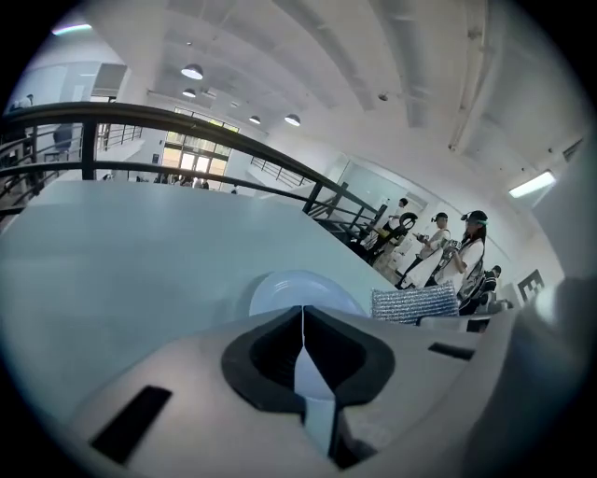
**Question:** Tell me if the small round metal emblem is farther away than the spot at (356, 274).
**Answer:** There isn't a small round metal emblem in this view.

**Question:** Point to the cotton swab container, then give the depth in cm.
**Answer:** This photo doesn't show any cotton swab container.

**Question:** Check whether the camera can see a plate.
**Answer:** Yes

